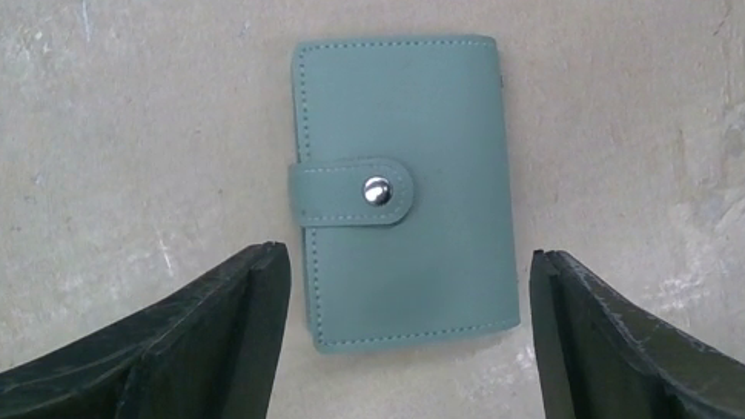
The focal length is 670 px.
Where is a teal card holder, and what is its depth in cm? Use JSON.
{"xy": [398, 175], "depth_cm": 22.0}
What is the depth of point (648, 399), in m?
0.071
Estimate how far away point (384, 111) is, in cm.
22.4
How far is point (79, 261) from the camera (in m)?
0.237
